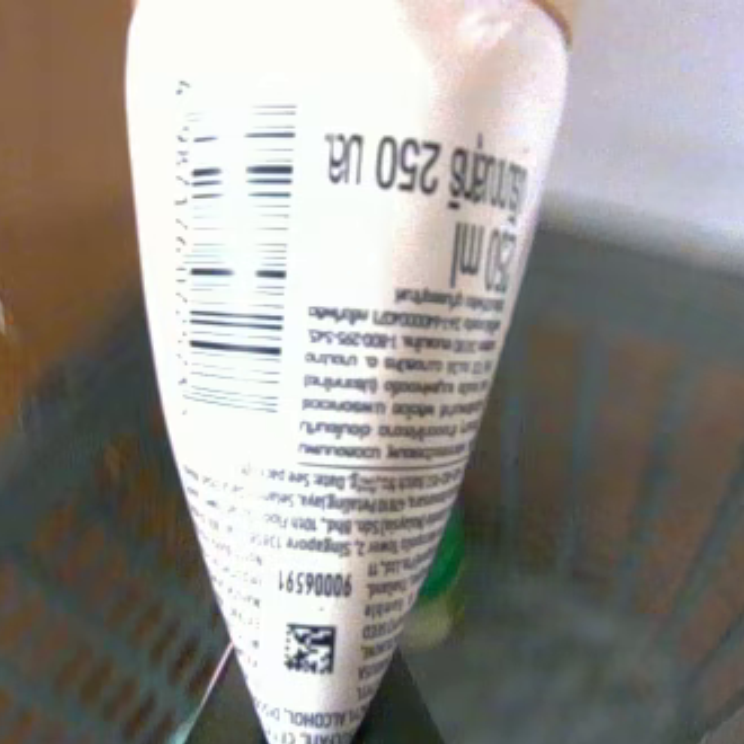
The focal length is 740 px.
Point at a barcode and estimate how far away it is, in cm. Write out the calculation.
Pixel: (237, 138)
Opposite edges: (222, 407), (238, 110)
Size in the image = √((238 − 222)² + (407 − 110)²) = 297 px
Physical size ≈ 2.7 cm
Distance from the camera = focal length × physical size / size in the image = 740 × 2.7 / 297 = 6.7 cm
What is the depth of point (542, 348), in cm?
31.2
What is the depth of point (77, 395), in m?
0.290
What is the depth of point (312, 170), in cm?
6.4
